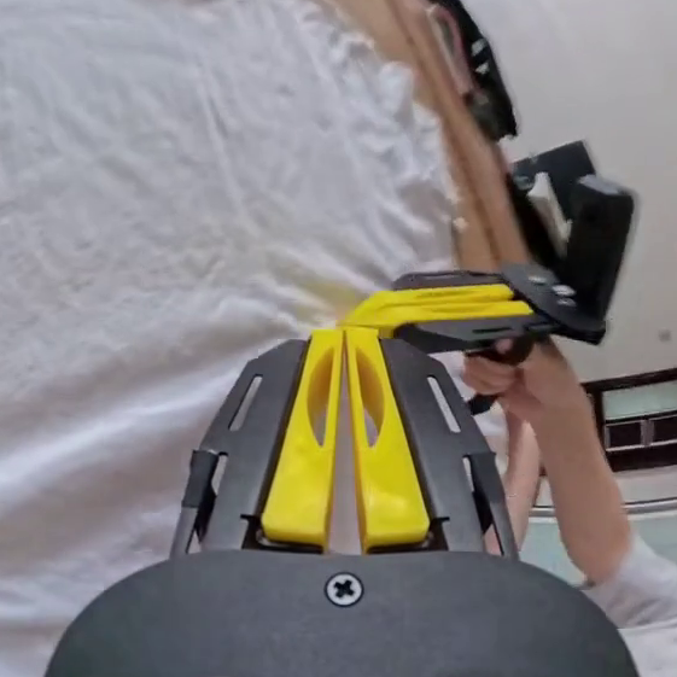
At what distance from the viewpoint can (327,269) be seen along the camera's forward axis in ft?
0.633

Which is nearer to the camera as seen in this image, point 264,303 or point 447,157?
point 264,303

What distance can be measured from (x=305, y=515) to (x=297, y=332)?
11.0 centimetres

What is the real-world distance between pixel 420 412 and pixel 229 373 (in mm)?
81

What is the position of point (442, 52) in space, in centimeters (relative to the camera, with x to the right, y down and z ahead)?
(21.3, -58.9, 53.1)

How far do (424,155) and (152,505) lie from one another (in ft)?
1.318

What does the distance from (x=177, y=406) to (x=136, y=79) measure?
148 millimetres

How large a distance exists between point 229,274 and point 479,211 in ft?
1.529

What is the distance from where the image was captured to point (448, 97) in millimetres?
477

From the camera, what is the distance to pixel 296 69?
19.8 cm

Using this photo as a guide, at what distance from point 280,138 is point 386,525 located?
0.201m

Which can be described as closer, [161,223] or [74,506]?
[74,506]

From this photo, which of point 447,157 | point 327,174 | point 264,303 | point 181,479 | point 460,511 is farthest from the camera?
point 447,157

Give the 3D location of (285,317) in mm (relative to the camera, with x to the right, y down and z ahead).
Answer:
(-26, -10, 162)

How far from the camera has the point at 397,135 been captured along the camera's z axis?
308 mm

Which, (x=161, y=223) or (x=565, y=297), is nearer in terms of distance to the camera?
(x=161, y=223)

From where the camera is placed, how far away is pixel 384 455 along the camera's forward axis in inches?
3.04

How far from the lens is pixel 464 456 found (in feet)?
0.250

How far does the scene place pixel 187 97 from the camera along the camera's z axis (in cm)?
13.4

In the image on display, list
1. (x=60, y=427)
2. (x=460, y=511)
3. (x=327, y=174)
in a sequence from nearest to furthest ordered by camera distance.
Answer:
(x=460, y=511)
(x=60, y=427)
(x=327, y=174)

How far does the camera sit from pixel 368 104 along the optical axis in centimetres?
27.3

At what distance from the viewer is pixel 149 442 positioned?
0.105m

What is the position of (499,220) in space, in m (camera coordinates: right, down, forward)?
(0.268, -0.197, 0.508)
